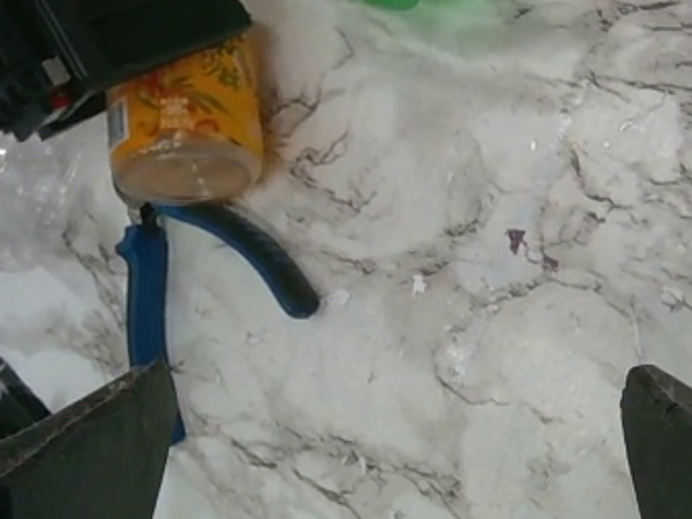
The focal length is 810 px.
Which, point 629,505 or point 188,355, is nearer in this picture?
point 629,505

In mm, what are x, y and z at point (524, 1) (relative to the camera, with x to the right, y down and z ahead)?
(67, -97, 299)

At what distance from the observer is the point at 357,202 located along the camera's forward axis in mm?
343

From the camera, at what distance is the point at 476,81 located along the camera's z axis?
31.0cm

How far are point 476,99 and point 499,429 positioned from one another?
12.5 cm

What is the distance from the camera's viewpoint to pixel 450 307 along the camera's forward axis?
1.010 ft

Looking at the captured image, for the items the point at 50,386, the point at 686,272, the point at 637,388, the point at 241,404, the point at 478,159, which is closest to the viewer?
the point at 637,388

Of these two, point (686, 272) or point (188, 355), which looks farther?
point (188, 355)

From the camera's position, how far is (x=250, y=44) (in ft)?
1.303

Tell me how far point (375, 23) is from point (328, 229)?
0.295 feet

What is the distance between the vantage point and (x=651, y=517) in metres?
0.125

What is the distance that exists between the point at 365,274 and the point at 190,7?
129mm

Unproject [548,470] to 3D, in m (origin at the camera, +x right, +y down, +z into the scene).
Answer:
(0.071, 0.074, 0.274)

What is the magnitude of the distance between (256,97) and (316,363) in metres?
0.119

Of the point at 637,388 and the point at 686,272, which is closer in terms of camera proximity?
the point at 637,388

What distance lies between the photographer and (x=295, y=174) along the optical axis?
0.369m

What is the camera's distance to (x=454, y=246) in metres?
0.309

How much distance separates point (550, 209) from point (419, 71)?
0.281ft

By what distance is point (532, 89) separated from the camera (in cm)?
29.3

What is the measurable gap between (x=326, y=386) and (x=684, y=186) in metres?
0.168

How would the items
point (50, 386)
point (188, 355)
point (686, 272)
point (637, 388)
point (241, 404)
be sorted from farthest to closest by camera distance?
point (50, 386) → point (188, 355) → point (241, 404) → point (686, 272) → point (637, 388)

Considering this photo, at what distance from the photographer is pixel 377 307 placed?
33.1 centimetres

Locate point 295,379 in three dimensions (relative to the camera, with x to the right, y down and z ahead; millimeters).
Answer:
(-21, 53, 357)
